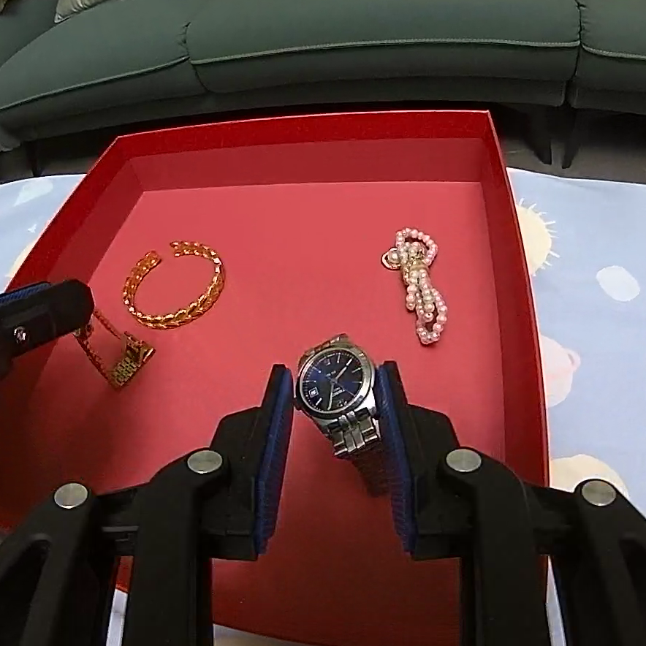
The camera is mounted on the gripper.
### Is the dark blue dial under 3 centimetres across?
Yes

### For the red box at (301,204) to reach the dark blue dial, which vertical direction in the image does it need to move?
Down

### Tell me whether the red box at (301,204) has to head closer to the camera or farther from the camera to reach the dark blue dial.
Closer

